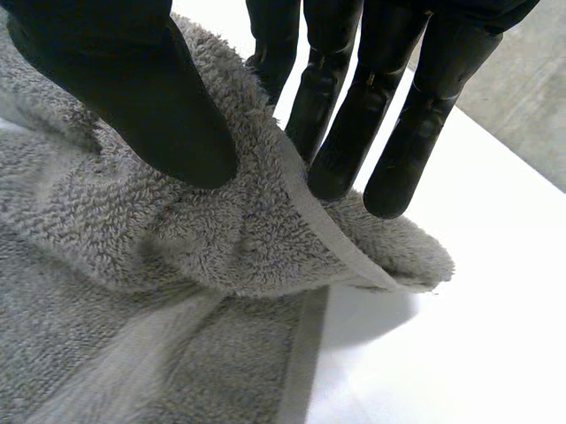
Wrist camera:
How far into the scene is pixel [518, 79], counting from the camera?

Roughly 57.2 cm from the viewpoint.

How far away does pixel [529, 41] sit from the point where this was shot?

Roughly 55.3 cm from the viewpoint.

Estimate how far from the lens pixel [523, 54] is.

It's roughly 56.2 cm from the lens.

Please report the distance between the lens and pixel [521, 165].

It's about 55.7 cm away.

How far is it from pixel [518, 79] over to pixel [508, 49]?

Straight line: 5.4 cm.

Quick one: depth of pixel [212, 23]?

55.3 cm, roughly.

